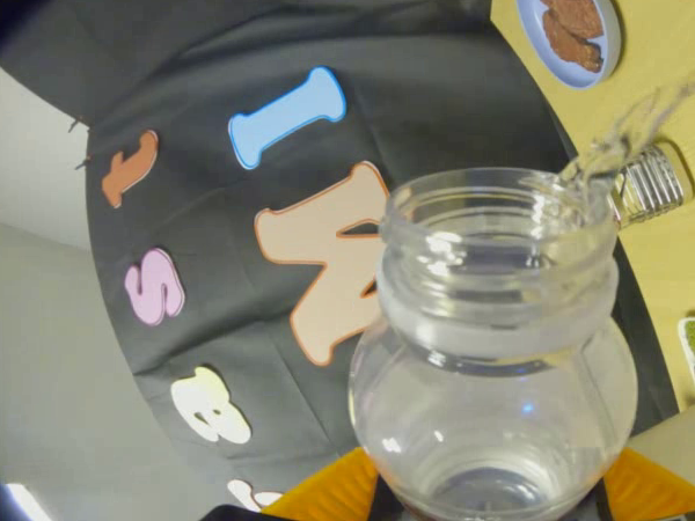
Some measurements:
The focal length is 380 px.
**Question:** Guess how far the blue plate at (570, 22) is from the lens. In centimetres, please.
**Answer:** 29.4

**Question:** Please tell me the depth of the metal cap at (652, 185) as seen from the camera. In centimetres, please.
**Answer:** 28.4

**Question:** I want to know how far the metal cap at (652, 185) is from the blue plate at (570, 22). In centimetres, please.
**Answer:** 24.0

**Question:** Compare the depth of the point at (185, 202) and the point at (400, 105). Which is farther?
**Answer:** point at (185, 202)

